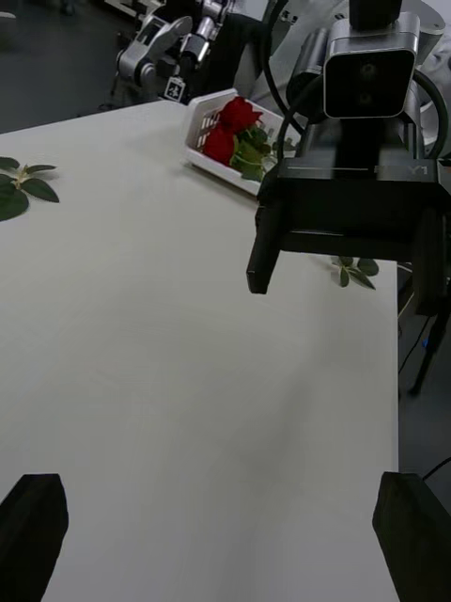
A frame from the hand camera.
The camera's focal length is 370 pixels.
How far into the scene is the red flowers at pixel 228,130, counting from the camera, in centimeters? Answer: about 74.6 centimeters
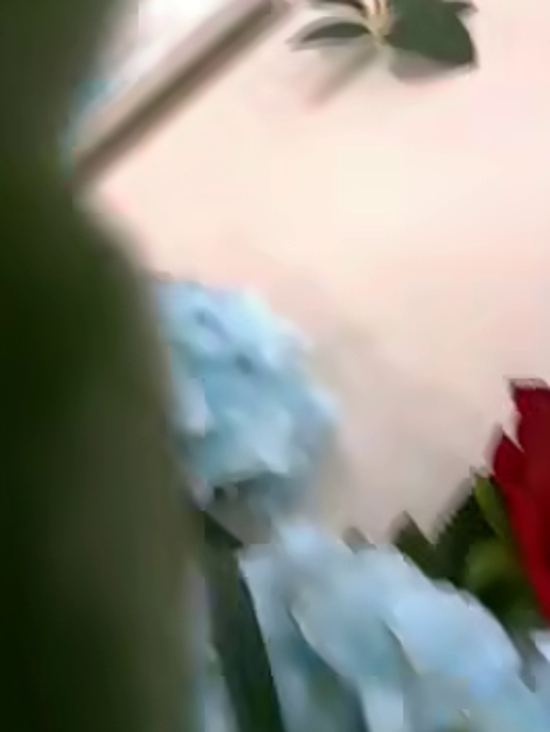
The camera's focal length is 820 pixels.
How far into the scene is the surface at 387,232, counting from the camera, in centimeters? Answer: about 42.2 centimeters
